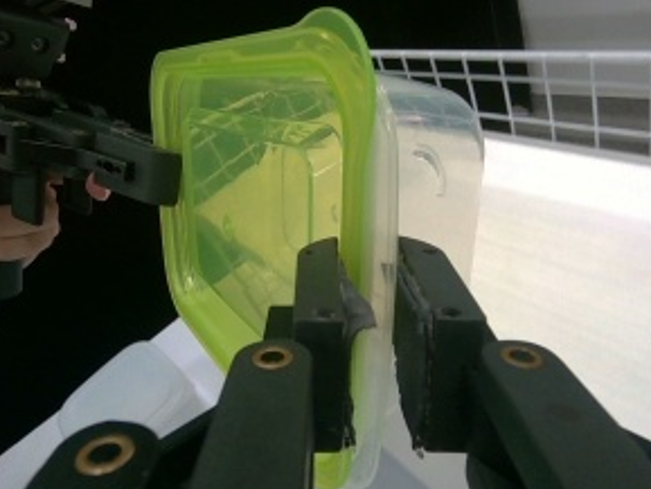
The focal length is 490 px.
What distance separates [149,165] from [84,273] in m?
1.108

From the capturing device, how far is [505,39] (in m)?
1.756

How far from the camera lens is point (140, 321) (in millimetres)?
1311

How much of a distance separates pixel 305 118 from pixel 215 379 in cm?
42.1

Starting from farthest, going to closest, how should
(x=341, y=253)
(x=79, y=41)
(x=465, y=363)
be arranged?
1. (x=79, y=41)
2. (x=341, y=253)
3. (x=465, y=363)

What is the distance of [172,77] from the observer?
0.630 ft

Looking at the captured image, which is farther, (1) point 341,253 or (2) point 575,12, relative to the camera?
(2) point 575,12

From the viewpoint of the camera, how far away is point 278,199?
183 mm

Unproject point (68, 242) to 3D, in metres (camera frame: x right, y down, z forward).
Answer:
(-0.601, -0.005, 1.140)

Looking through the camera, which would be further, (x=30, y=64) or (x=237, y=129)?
(x=30, y=64)

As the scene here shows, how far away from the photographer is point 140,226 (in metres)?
1.215

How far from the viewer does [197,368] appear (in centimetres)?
54.8

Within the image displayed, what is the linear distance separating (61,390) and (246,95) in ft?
4.436

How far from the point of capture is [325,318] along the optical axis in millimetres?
78

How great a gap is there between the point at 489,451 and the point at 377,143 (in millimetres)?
55

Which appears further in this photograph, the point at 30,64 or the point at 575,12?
the point at 575,12

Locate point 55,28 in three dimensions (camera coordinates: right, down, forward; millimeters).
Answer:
(-136, -109, 246)

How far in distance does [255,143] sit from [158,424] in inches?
16.52

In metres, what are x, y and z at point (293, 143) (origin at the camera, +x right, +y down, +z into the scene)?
(-0.011, -0.035, 0.172)

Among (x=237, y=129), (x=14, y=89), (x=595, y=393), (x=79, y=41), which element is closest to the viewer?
(x=237, y=129)

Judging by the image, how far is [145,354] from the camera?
60.1cm

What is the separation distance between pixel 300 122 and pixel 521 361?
119mm

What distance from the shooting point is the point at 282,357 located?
72 millimetres
